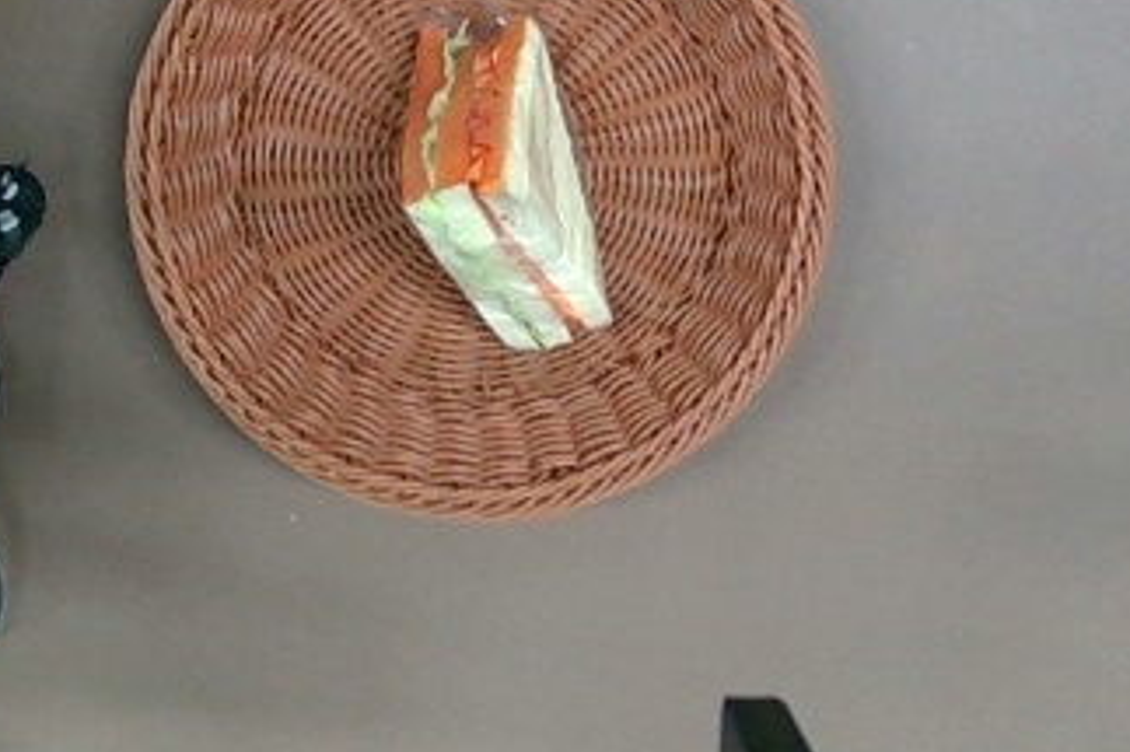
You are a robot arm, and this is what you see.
Question: Would a sleeve tailored to the round reddish-brown basket at pixel x=274, y=348 be too loose on the sandwich?
Answer: yes

Question: Say the round reddish-brown basket at pixel x=274, y=348 is blown leftward. Does it drift toward the middle or the edge of the image?
Answer: the edge

